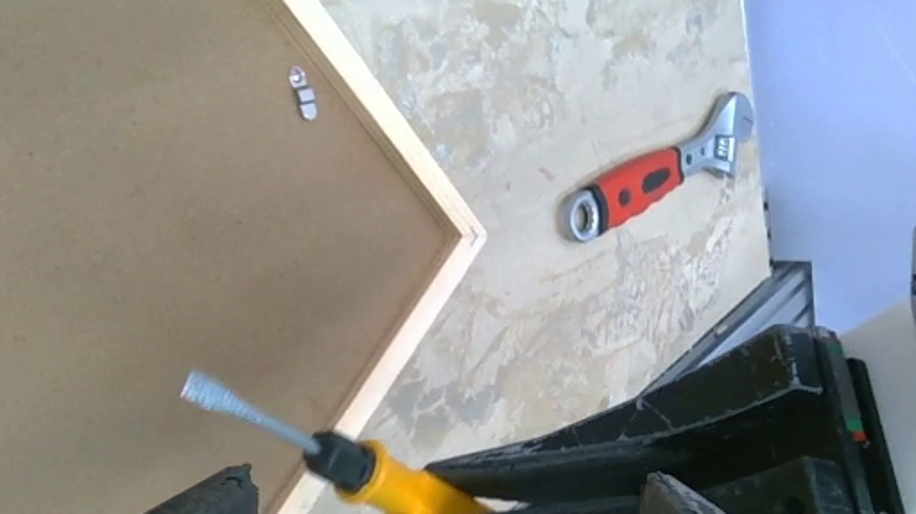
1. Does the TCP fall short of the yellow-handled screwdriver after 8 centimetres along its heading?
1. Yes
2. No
2
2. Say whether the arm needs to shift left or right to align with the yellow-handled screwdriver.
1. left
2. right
1
